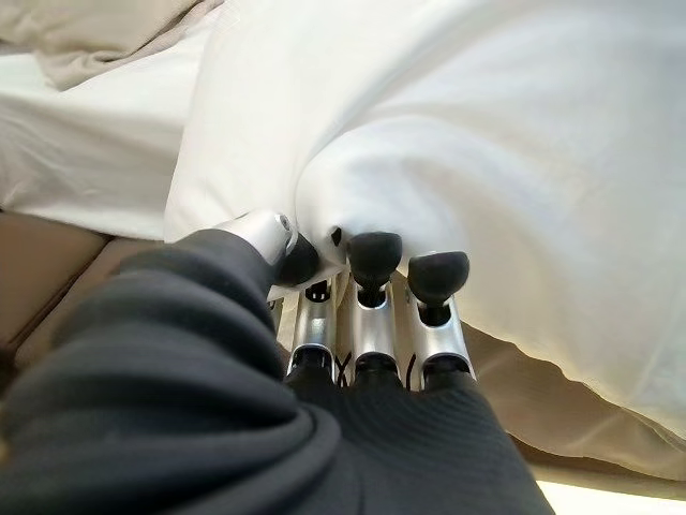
Along the camera's viewing axis, the spot at (661, 488) is 28.9cm out.
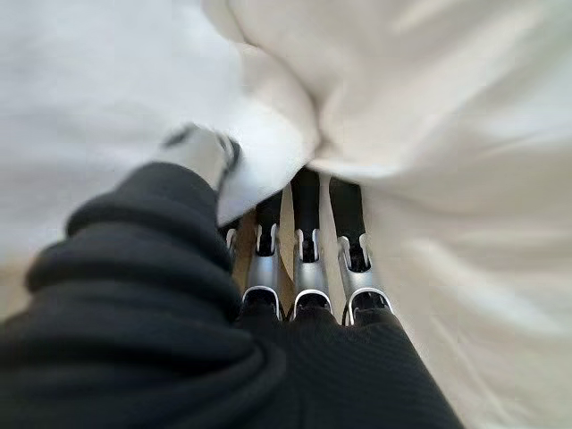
Along the camera's viewing axis, the spot at (62, 369) is 4.3cm out.
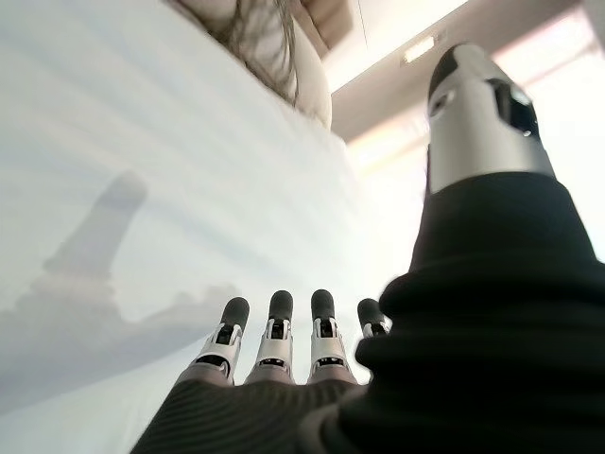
Along the camera's viewing axis, the spot at (537, 94) is 199.4cm out.
